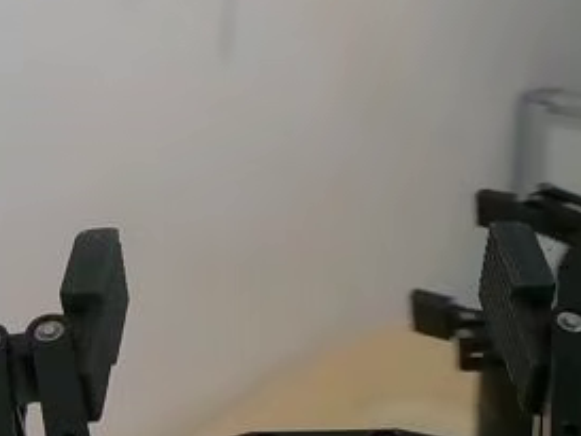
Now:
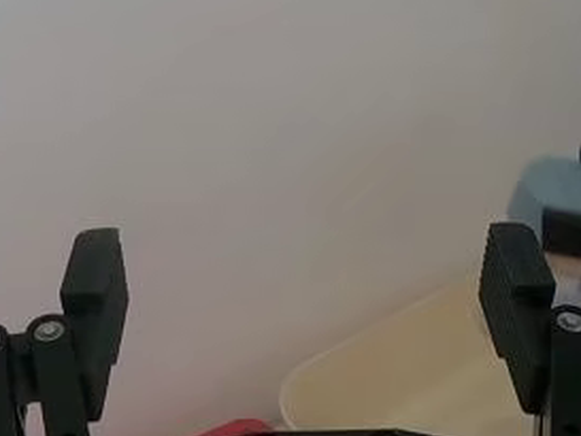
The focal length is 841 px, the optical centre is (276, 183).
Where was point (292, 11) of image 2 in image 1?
[84, 118]
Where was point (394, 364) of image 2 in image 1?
out of view
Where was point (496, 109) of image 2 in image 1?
[309, 202]
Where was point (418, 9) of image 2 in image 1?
[221, 109]
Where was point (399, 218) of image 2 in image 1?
[213, 320]
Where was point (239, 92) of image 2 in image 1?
[27, 206]
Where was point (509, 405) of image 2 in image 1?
out of view
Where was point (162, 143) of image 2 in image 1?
out of view
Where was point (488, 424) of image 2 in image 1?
out of view
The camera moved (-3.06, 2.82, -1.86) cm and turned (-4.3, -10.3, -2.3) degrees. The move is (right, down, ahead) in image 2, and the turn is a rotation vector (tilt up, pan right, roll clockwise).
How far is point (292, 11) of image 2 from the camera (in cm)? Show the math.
Same point in image 1: (84, 118)
Lens distortion: small
With the camera's turn undone = (84, 118) rotated by (4.3, 10.3, 2.3) degrees = (241, 52)
Disparity in x = 241 - 292 = -51 px
Pixels from centre = 241 - 276 = -35 px
Depth = (focal length * move right - pixels from centre * move ahead) / disparity = (841 * (-3.06) - (-35) * (-1.86)) / (-51) = (-2573.46 - 65.1) / (-51) = -2638.56 / (-51) = 51.7 cm
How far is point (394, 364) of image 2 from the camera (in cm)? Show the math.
Same point in image 1: out of view, so can't triangulate
Estimated depth ~ 58.5 cm
